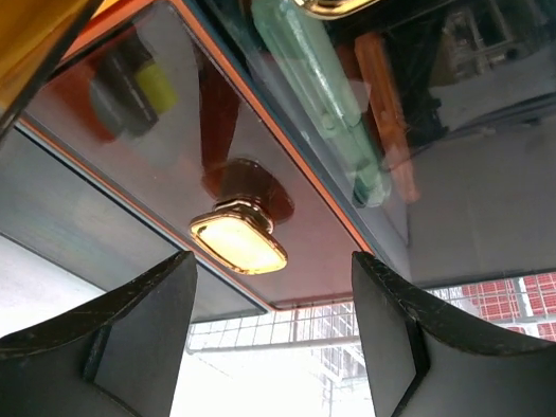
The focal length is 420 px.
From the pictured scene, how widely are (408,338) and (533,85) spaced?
72mm

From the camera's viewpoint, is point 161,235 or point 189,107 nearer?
point 189,107

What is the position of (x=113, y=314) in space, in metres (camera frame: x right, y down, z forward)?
(-0.035, 0.023, 0.088)

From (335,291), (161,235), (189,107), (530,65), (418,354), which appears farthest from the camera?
(335,291)

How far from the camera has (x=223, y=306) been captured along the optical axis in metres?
0.229

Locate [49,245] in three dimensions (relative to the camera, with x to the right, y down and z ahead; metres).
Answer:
(-0.106, 0.017, 0.193)

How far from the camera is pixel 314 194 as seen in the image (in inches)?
5.70

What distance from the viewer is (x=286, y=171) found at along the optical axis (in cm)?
13.8

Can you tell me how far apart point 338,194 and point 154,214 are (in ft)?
0.238

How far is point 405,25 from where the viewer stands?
93 mm

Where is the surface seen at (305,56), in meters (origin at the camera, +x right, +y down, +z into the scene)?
(0.007, -0.038, 0.103)

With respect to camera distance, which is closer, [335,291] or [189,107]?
[189,107]

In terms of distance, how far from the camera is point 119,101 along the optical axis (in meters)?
0.120

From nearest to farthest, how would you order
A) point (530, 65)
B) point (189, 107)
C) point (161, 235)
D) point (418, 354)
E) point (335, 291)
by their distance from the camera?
point (418, 354)
point (530, 65)
point (189, 107)
point (161, 235)
point (335, 291)

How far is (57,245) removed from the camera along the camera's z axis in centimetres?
19.2

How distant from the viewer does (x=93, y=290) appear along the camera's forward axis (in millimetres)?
228

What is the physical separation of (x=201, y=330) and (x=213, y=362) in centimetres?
3.8

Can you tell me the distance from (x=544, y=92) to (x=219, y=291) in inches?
6.49

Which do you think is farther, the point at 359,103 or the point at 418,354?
the point at 359,103

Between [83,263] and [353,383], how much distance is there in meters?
0.373

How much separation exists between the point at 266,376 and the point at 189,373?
93 mm

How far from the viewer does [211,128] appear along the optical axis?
0.410 feet

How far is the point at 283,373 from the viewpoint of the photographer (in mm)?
370
